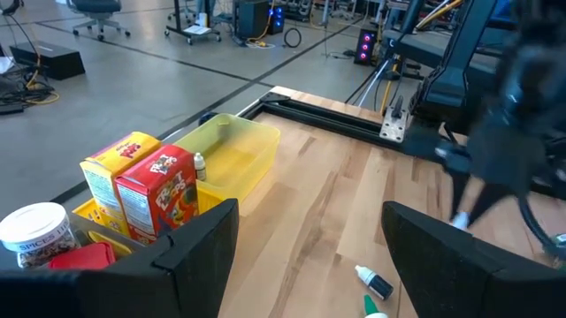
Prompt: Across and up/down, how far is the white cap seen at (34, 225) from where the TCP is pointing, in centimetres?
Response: Left 21.5 cm and down 7.2 cm.

